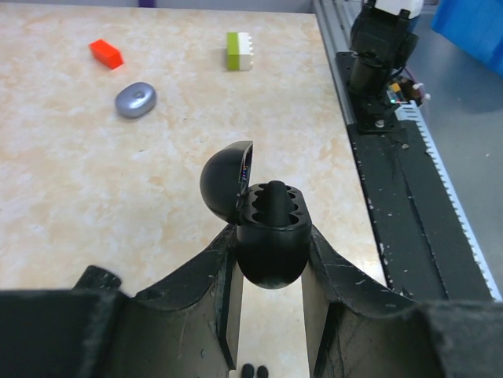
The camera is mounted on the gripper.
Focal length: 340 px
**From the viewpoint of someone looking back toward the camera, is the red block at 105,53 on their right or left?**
right

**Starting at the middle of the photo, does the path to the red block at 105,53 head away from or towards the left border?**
towards

